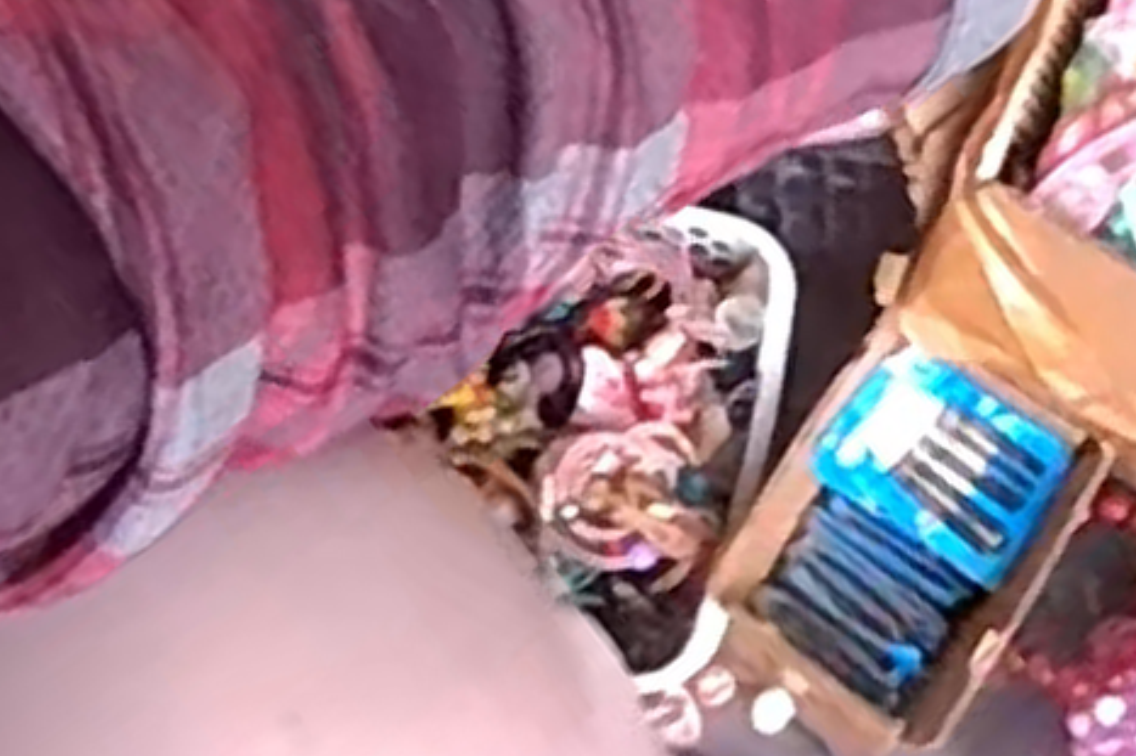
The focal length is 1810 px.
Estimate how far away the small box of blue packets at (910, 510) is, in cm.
70.3
